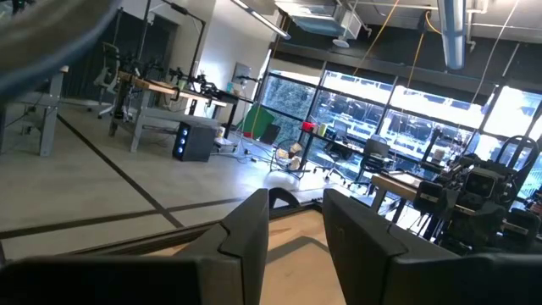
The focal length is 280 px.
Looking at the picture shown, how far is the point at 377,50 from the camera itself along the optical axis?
4.437 m

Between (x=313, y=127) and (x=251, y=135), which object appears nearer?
(x=313, y=127)

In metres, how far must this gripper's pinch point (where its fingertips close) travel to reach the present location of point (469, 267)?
0.074

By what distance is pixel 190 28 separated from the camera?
4.459m

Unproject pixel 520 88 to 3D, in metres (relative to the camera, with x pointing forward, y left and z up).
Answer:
(3.446, -3.146, 0.846)

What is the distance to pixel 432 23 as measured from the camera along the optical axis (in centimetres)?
377.8

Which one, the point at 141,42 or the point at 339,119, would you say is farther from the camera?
the point at 339,119

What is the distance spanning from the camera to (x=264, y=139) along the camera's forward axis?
535.3cm

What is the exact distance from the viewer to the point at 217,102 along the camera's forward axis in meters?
3.891

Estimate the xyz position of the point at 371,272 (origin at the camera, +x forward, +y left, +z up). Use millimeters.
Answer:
(67, -24, -29)

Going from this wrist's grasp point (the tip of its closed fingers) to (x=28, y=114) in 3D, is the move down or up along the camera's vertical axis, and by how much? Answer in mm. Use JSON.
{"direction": "up", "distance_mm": 416}

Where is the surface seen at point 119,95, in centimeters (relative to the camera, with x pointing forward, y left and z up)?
(344.3, 193.3, 75.6)

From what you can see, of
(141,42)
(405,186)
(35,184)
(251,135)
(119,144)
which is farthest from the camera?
(251,135)

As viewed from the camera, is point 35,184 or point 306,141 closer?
point 35,184

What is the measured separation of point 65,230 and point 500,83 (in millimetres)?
4857

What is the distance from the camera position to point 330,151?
4.536m

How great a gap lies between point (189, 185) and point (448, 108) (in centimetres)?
367.1

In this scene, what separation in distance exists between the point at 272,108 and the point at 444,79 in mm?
2897

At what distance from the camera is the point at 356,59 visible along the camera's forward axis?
182.07 inches

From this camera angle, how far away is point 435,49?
155.96 inches

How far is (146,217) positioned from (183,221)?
0.286 metres

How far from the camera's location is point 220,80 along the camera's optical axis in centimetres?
493.3

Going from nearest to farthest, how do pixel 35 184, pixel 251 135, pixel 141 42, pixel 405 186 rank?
pixel 405 186, pixel 35 184, pixel 141 42, pixel 251 135

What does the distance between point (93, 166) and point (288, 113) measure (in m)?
3.419

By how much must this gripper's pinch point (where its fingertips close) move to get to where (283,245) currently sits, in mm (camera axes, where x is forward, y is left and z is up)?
(469, -12, -171)

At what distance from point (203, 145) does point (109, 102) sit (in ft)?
6.410

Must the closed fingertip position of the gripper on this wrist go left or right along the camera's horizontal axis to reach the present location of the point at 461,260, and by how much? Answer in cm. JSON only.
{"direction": "right", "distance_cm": 1.7}
